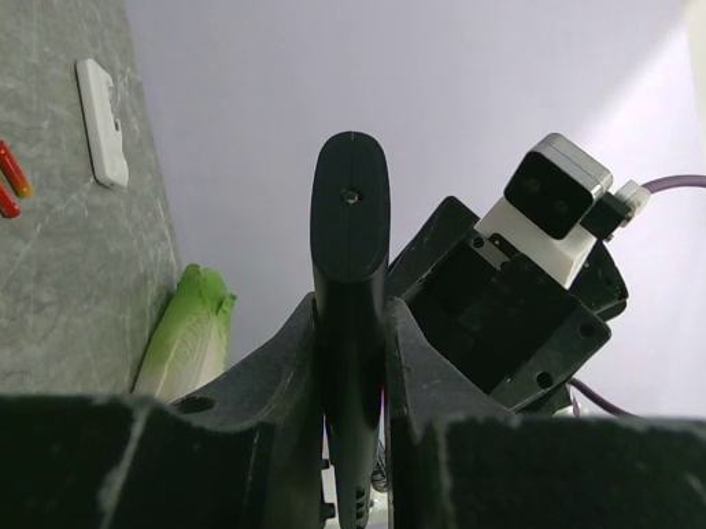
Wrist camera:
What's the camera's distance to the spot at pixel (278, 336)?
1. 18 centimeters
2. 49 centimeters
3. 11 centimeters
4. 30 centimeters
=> 3.
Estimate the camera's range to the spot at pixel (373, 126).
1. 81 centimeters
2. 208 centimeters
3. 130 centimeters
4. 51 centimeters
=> 1.
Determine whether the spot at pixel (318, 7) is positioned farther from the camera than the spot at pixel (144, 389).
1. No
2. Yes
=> 2.
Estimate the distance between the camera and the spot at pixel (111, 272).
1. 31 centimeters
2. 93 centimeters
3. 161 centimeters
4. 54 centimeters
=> 4.
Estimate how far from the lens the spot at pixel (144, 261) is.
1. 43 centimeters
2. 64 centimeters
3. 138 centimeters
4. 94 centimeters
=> 2.
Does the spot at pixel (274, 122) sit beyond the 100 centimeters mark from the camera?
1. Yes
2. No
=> 2.
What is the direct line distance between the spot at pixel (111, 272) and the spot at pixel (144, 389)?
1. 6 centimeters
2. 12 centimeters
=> 2.
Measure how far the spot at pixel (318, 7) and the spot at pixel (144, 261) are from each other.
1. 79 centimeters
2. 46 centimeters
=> 2.
